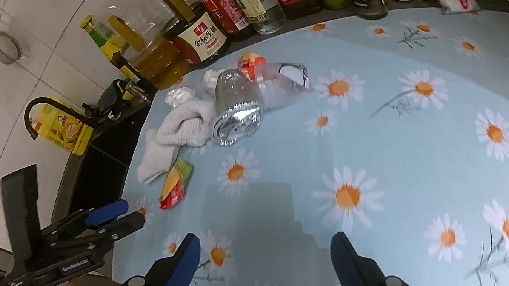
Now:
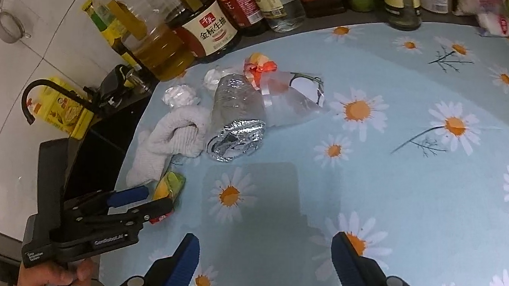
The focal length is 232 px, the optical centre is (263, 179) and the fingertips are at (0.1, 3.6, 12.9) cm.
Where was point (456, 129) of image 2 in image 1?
[425, 91]
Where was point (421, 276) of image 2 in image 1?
[413, 211]
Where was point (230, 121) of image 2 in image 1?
[232, 104]
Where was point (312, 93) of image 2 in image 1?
[299, 77]
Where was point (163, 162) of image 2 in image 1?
[172, 154]
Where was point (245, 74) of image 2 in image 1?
[240, 69]
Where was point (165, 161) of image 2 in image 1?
[173, 152]
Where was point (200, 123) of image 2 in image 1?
[204, 113]
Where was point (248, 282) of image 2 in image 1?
[260, 243]
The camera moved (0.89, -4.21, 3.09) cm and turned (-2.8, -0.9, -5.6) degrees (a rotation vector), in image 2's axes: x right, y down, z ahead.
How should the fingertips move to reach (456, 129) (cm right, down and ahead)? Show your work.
Same point in image 1: (425, 91)
Lens distortion: too large to triangulate
Estimated depth ≈ 16.1 cm
Right of the camera ≈ 18.6 cm
Down from the camera ≈ -4.8 cm
Offset = (right, down, depth) - fingertips = (18.6, -4.8, 16.1) - (0.1, 3.6, 12.9) = (18.5, -8.4, 3.2) cm
Is that point where the fingertips would close? no
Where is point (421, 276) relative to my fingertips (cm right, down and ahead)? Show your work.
Same point in image 1: (413, 211)
Lens distortion: too large to triangulate
Estimated depth ≈ 13.8 cm
Right of the camera ≈ 12.4 cm
Down from the camera ≈ 7.5 cm
Offset = (right, down, depth) - fingertips = (12.4, 7.5, 13.8) - (0.1, 3.6, 12.9) = (12.3, 3.9, 0.9) cm
Is that point where the fingertips would close? no
